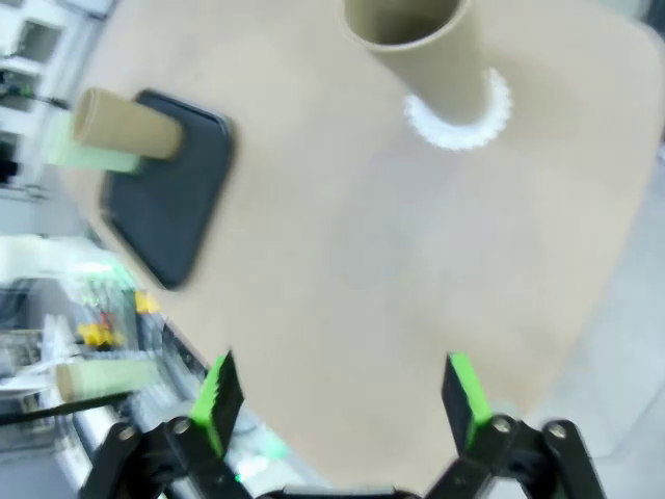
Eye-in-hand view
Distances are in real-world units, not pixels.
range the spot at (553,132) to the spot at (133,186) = 62.4 centimetres
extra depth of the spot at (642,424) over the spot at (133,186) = 21.7 centimetres
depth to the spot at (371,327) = 36.6 centimetres
